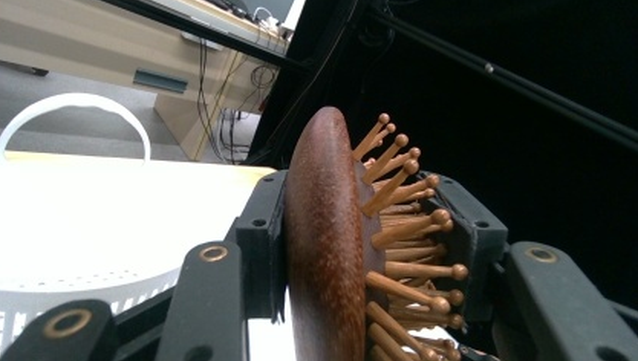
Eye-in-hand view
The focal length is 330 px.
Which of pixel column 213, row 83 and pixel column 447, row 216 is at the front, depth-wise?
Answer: Pixel column 447, row 216.
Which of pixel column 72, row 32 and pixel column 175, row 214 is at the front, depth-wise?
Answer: Pixel column 175, row 214.
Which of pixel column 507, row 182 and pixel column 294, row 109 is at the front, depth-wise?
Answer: Pixel column 507, row 182.
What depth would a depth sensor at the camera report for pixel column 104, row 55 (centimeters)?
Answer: About 120.7 cm.
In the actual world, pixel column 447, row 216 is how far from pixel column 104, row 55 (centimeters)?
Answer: About 146.2 cm apart.
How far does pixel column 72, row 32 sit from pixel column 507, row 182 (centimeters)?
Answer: Around 153.5 cm, point to point.
